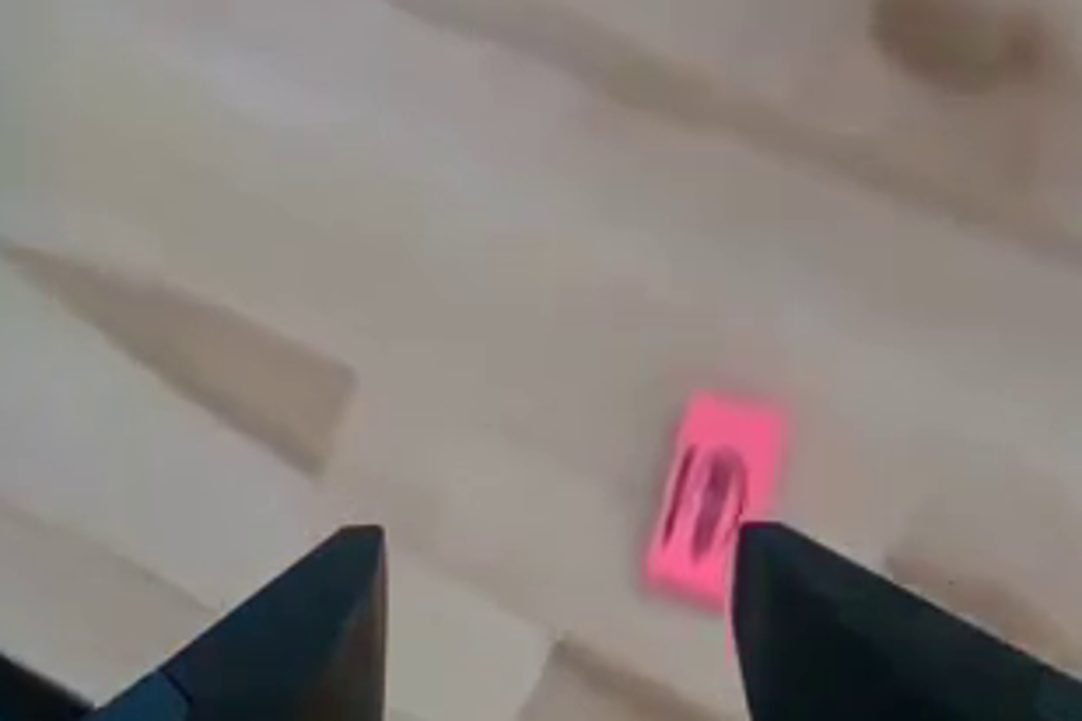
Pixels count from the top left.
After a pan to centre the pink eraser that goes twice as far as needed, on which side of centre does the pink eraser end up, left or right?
left
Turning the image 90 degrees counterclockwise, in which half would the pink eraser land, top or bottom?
top
